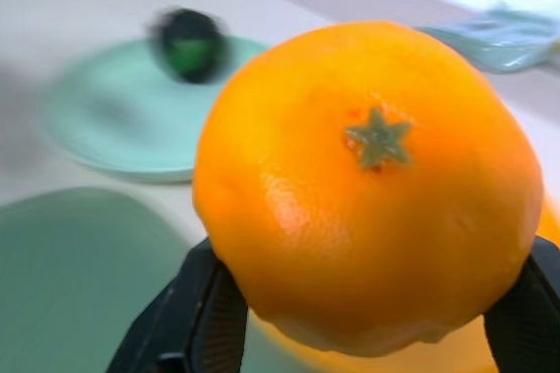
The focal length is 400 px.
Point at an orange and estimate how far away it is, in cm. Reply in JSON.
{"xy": [367, 187], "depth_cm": 6.1}
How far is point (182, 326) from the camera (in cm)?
6.2
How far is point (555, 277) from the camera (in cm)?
6.8
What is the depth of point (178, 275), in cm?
7.2
